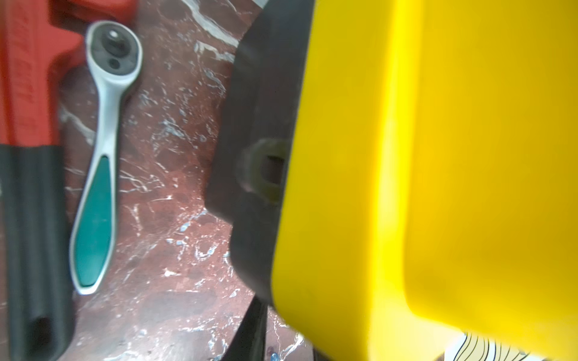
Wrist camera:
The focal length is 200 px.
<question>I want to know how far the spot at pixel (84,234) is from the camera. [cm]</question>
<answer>11.6 centimetres</answer>
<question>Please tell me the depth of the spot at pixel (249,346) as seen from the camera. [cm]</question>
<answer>6.2 centimetres</answer>
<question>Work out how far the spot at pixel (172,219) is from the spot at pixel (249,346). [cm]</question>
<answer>12.0 centimetres</answer>
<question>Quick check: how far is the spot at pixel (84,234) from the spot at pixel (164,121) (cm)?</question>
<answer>8.1 centimetres</answer>
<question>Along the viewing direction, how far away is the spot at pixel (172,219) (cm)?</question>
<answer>15.3 centimetres</answer>
